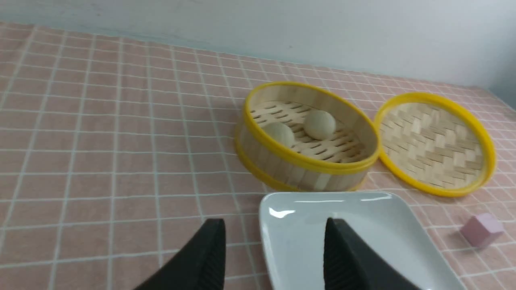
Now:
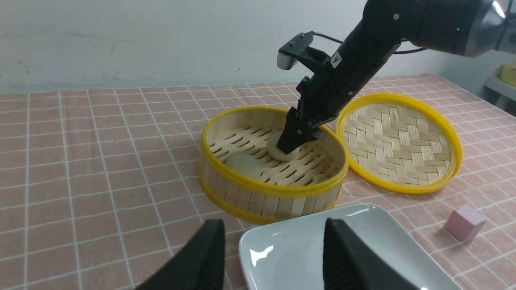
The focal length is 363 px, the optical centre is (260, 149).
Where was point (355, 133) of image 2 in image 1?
[392, 127]
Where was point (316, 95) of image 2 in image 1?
moved
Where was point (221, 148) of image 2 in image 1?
[260, 116]
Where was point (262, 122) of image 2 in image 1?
[303, 100]
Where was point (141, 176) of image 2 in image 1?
[182, 127]
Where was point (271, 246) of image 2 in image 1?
[291, 210]
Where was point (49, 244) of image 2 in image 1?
[95, 168]
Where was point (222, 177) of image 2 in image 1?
[256, 140]
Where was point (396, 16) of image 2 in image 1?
moved
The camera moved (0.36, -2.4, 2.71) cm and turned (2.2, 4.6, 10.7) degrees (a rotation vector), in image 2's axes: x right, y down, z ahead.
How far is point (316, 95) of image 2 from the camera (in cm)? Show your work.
Same point in image 1: it moved, so can't triangulate
Estimated depth ≈ 47.7 cm
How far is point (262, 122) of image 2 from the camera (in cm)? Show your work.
Same point in image 1: (303, 100)
Lens distortion: small
Corrected for the turn = (303, 100) rotated by (-2.2, -4.6, -10.7) degrees = (265, 110)
Disparity in y = 110 - 122 = -12 px
Pixels from centre = 110 - 149 = -39 px
Depth = (focal length * move down - pixels from centre * move ahead) / disparity = (363 * (-2.4) - (-39) * 2.71) / (-12) = (-871.2 - (-105.69)) / (-12) = -765.51 / (-12) = 63.8 cm
